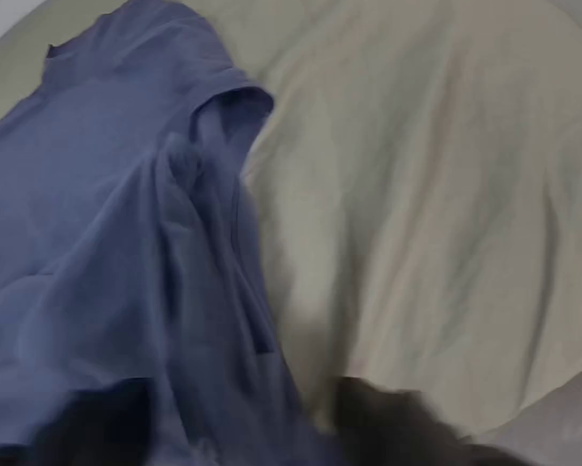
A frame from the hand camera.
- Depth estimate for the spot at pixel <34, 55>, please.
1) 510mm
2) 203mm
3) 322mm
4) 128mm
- 3
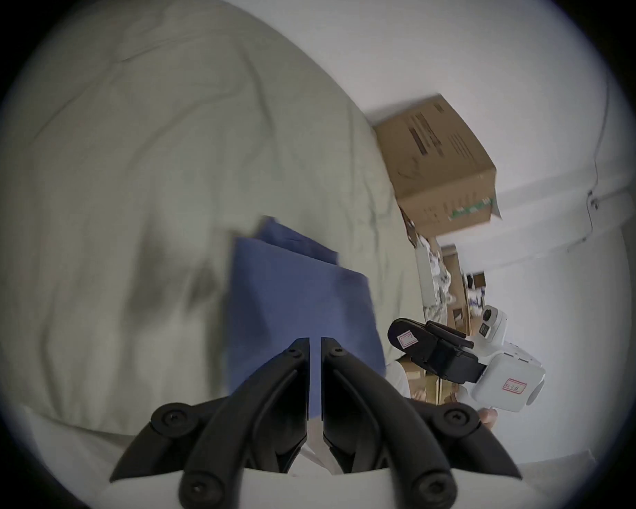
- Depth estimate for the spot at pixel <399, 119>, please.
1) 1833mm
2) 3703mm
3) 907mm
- 3
